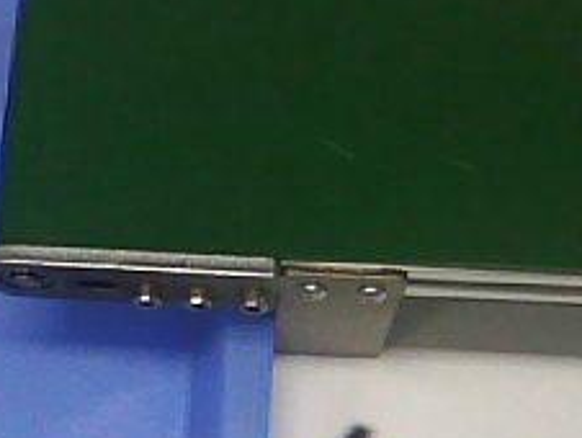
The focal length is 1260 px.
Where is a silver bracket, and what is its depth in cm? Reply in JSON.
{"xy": [338, 310], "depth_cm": 34.4}
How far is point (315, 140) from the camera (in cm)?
33.7
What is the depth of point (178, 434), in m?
0.378
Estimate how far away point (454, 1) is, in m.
0.350
